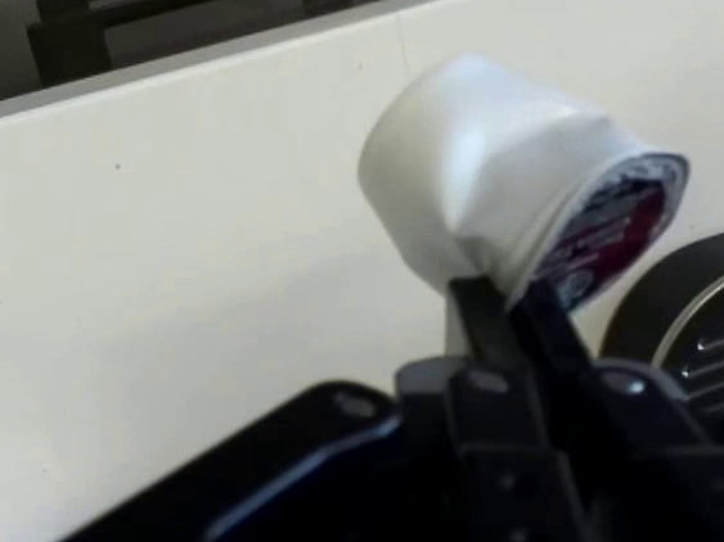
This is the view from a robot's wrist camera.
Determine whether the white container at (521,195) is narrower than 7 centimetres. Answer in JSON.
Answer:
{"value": true}
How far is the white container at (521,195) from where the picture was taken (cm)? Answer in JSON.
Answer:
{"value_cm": 16.1}
